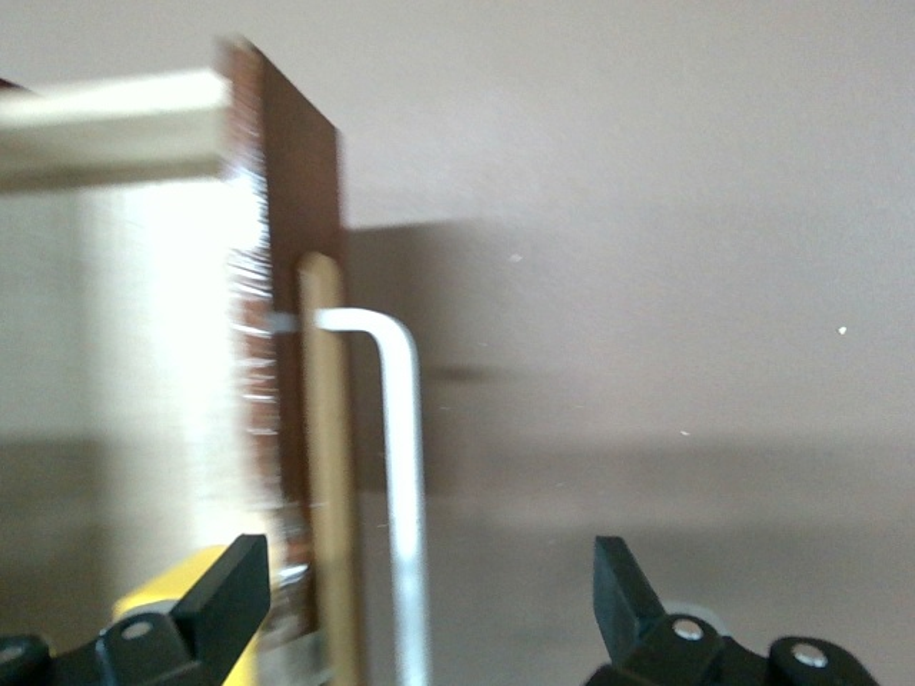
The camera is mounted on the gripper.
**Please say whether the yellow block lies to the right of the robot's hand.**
No

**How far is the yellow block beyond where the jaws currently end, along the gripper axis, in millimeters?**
~22 millimetres

